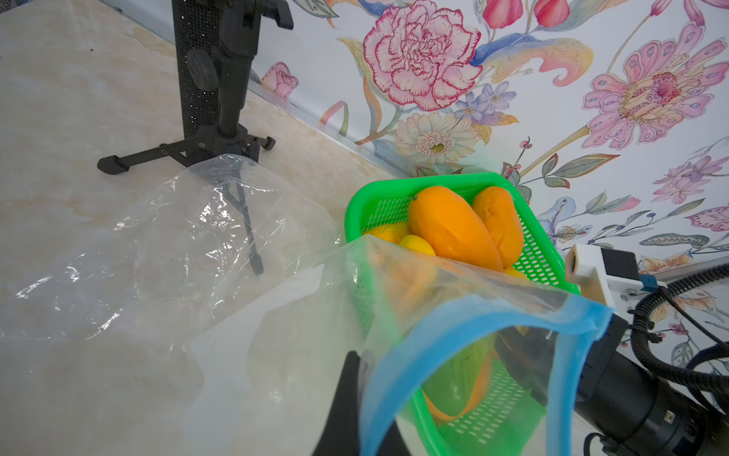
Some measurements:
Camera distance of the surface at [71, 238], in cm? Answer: Estimated at 21.3cm.
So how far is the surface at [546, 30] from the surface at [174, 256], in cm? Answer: Approximately 46.9cm.
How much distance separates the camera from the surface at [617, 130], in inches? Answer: 14.9in from the camera.
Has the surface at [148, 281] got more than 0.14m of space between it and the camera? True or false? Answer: True
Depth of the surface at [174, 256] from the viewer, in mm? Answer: Depth: 242mm.
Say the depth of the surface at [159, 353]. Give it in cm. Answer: Close to 20.9cm.
